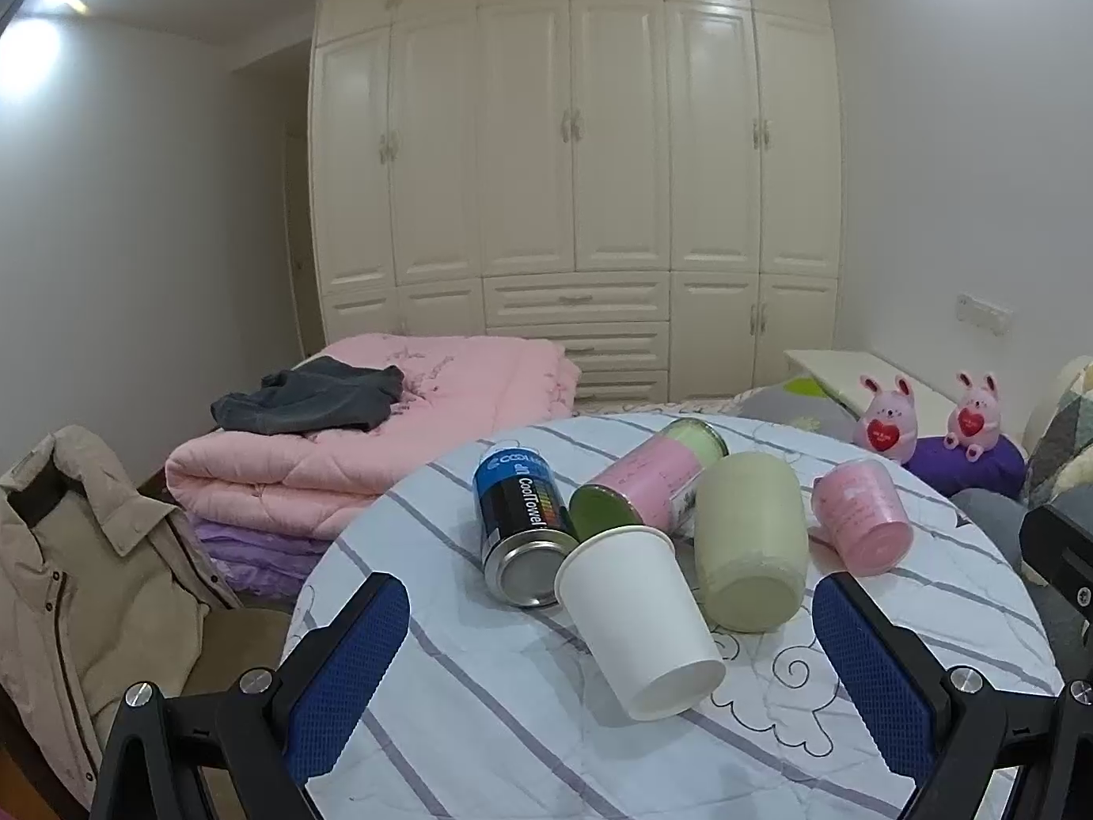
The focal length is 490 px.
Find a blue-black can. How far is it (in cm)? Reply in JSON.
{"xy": [521, 525], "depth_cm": 28.2}
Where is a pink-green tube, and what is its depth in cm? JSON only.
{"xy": [647, 473], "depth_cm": 33.0}
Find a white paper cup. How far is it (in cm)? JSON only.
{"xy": [639, 620], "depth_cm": 21.6}
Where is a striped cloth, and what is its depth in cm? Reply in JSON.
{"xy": [540, 802], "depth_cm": 17.1}
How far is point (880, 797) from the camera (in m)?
0.153
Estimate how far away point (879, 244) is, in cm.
159.1
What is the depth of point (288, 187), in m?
2.717
